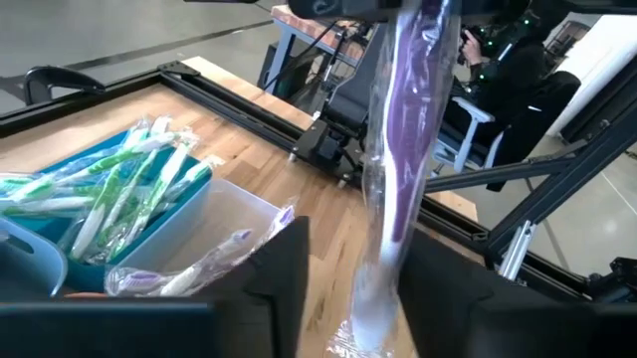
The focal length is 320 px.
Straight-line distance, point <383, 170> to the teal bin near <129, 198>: 36.2 cm.
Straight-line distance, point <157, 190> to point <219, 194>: 7.3 cm.
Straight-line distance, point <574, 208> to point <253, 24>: 419.2 cm.
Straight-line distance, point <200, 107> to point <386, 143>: 63.2 cm.
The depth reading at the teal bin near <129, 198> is 36.0 cm.
